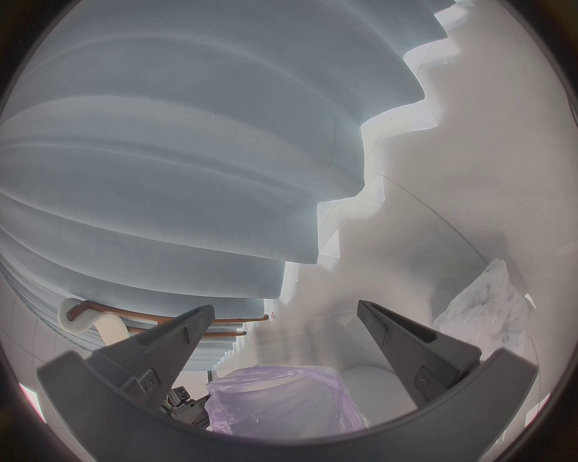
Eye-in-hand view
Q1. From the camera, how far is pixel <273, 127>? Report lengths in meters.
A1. 0.159m.

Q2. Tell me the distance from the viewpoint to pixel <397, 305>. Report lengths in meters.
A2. 0.191m.

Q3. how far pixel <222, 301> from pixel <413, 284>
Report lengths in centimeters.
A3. 53.4cm.

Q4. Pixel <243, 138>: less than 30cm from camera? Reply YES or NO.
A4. YES.

